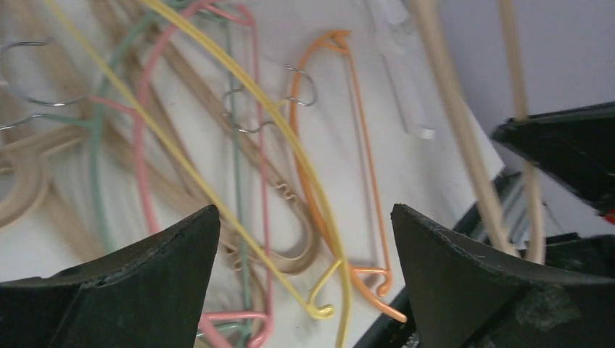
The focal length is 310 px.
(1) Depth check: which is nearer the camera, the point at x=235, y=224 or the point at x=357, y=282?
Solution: The point at x=235, y=224
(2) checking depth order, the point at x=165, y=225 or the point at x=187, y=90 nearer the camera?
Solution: The point at x=165, y=225
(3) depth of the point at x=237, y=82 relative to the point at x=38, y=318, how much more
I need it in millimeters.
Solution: 292 millimetres
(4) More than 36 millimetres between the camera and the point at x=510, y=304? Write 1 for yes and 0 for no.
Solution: 1
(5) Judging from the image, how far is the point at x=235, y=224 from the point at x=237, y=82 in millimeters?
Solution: 169 millimetres
